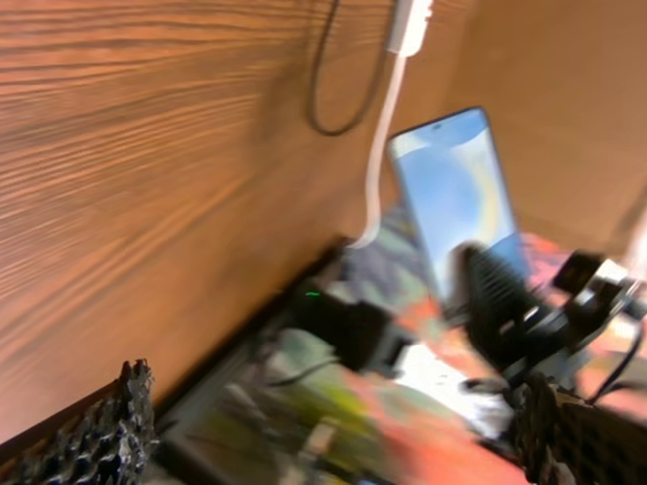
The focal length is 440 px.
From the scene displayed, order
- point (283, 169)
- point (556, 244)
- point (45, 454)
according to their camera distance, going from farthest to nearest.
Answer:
1. point (556, 244)
2. point (283, 169)
3. point (45, 454)

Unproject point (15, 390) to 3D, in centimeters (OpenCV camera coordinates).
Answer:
(-18.9, 9.1, 27.5)

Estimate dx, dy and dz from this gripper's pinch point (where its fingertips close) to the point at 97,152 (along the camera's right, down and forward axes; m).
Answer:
(-0.130, -0.084, 0.156)

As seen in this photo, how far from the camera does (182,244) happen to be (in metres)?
0.355

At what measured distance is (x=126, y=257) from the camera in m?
0.308

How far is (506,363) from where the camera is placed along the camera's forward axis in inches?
12.42

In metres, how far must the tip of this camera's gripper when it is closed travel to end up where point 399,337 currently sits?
0.449

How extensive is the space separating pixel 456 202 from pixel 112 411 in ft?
0.954

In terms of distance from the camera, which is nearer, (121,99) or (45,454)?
(45,454)

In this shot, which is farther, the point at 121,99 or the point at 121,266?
the point at 121,266

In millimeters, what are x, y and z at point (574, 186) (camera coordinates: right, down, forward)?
(517, -115, 873)

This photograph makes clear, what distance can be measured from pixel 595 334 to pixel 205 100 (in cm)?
33.3

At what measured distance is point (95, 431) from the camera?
77 millimetres

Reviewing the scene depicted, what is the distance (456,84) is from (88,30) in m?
0.818

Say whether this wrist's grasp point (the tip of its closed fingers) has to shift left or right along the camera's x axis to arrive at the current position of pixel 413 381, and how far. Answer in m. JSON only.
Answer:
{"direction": "right", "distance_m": 0.109}

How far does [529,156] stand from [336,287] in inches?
20.27

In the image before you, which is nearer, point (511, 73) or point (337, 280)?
point (337, 280)

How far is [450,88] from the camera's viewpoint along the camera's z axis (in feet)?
2.981

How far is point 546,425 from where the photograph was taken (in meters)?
0.087

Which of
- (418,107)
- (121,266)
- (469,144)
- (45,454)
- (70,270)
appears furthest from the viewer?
(418,107)

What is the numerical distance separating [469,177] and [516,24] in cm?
64.2

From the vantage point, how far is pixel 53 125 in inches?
8.78

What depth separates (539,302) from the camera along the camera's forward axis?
32.2cm

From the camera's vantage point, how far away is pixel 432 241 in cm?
32.8

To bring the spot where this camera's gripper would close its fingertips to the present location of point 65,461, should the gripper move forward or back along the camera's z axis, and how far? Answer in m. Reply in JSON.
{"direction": "back", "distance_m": 0.025}

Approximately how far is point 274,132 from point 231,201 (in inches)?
2.94

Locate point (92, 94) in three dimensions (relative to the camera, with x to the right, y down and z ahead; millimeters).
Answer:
(-121, -77, 233)
